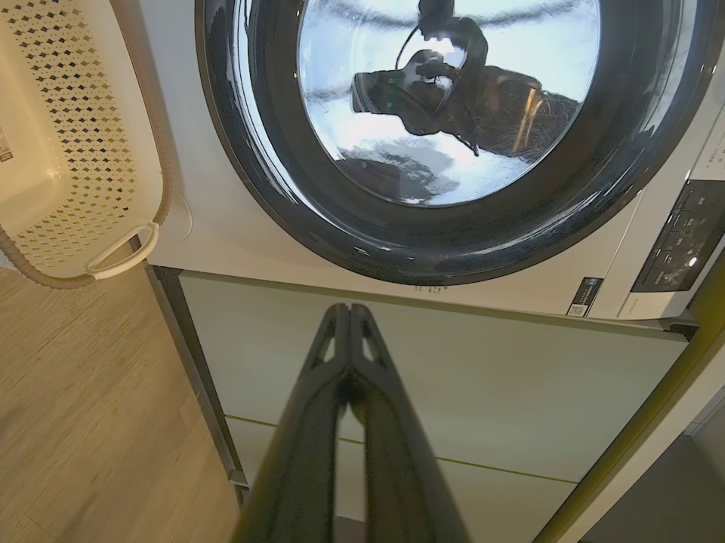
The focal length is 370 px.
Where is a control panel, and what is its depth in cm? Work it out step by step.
Pixel: (691, 234)
Endpoints: (663, 291), (720, 181)
Apparent size = sqrt((720 - 663)^2 + (291 - 181)^2) = 124 px
Physical size: about 14.4 cm
Distance from the camera = focal length * physical size / apparent size = 370 * 14.4 / 124 = 43.0 cm
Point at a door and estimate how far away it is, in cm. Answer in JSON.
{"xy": [291, 189], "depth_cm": 45.1}
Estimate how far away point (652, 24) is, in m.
0.311
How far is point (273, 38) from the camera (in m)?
0.382
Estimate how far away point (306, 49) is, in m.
0.400
